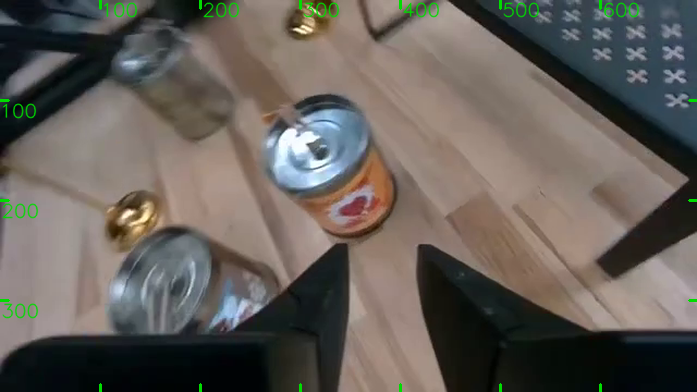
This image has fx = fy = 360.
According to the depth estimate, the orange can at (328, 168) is two hundred twenty-one millimetres from the camera.
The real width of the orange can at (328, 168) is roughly sixty-seven millimetres.
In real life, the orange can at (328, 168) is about one hundred fourteen millimetres long.
